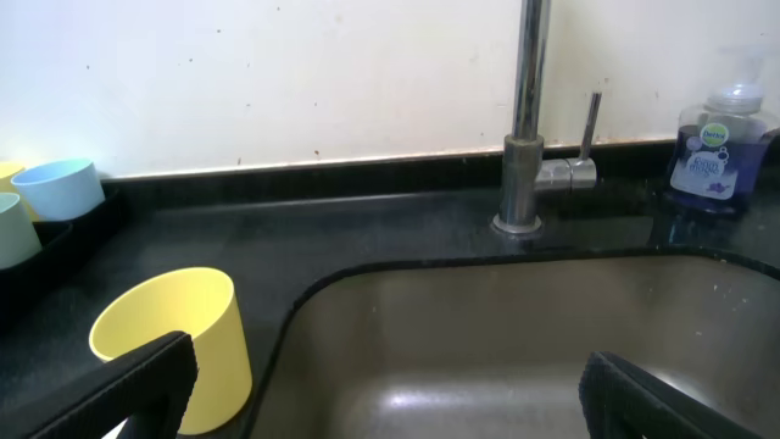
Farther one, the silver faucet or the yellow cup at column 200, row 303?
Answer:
The silver faucet
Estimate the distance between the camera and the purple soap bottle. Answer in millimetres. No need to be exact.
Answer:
401 mm
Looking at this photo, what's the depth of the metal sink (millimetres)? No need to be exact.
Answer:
438 mm
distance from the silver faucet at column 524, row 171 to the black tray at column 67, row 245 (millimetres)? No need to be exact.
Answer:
473 mm
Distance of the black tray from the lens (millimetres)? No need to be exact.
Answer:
414 mm
